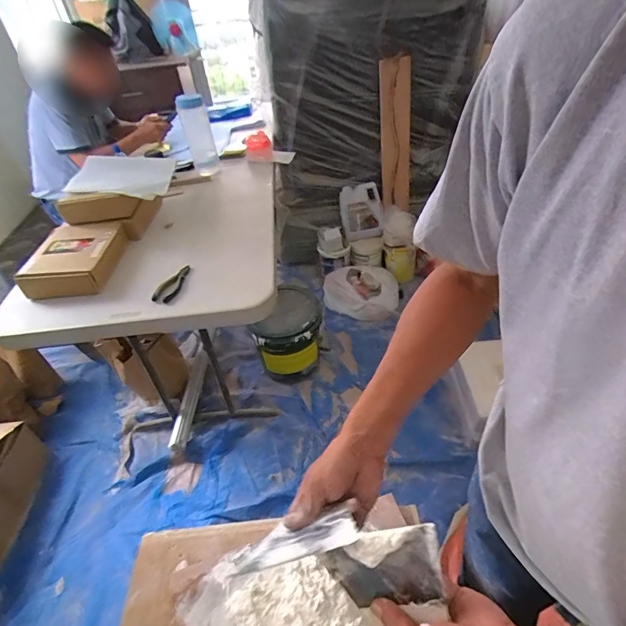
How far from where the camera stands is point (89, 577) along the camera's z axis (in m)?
1.24

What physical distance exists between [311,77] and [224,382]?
1388mm

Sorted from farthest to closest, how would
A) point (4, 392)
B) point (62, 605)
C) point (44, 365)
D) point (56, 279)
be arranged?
point (44, 365) > point (4, 392) > point (62, 605) > point (56, 279)

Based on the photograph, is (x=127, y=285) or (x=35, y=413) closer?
(x=127, y=285)

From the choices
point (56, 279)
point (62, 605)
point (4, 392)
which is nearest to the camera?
point (56, 279)

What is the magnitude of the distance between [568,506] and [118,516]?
4.762 ft

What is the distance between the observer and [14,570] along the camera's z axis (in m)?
1.27

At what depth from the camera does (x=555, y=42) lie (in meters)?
0.22

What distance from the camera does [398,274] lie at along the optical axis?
211.2 centimetres

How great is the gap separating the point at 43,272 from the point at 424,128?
173.1 centimetres

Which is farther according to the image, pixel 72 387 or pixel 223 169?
pixel 72 387

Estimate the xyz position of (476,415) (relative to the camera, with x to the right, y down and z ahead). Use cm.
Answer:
(56.2, 35.3, 137.6)

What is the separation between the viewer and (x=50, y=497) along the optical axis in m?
1.44

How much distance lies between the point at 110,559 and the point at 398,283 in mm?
1677

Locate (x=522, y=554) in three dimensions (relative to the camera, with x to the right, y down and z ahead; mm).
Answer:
(234, 269, 446)

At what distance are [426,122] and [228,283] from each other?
4.600 ft

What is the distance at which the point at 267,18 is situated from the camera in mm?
1643

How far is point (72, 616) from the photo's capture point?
1.17 m

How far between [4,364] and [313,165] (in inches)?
60.52

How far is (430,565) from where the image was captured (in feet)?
1.12

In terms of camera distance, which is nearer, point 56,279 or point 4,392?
point 56,279

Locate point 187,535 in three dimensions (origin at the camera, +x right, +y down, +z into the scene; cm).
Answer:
(-22.5, 40.1, 72.0)

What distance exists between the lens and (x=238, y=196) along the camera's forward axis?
60.18 inches
